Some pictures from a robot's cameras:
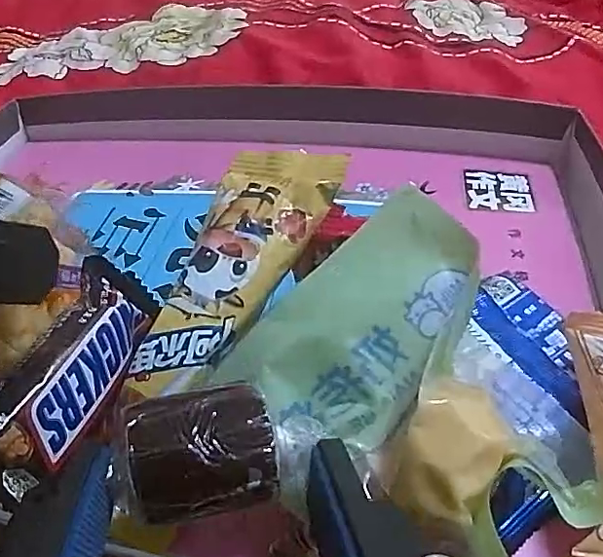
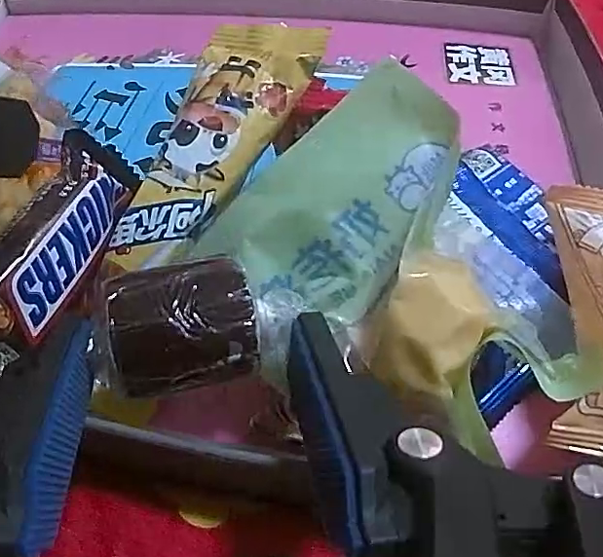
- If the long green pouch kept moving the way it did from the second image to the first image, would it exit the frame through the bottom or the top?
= the bottom
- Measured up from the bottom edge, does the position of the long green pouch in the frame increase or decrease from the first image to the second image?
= increase
